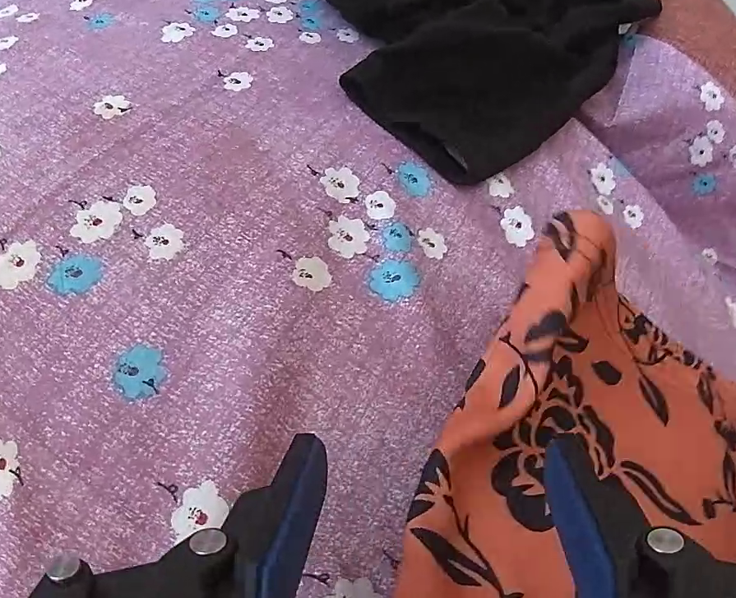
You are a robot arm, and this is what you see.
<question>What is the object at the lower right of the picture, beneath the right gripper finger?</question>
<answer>Orange fabric with a black floral print</answer>
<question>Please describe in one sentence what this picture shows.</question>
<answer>A gripper with two blue-padded fingers is positioned above a purple floral sheet on which an orange fabric item with black floral patterns and a piece of black clothing are lying.</answer>
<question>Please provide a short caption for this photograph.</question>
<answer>Gripper Above Fabrics on a Floral Sheet</answer>
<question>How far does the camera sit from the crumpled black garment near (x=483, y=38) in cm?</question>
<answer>approx. 30.9 centimetres</answer>
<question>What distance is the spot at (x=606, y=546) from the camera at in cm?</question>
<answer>approx. 7.2 centimetres</answer>
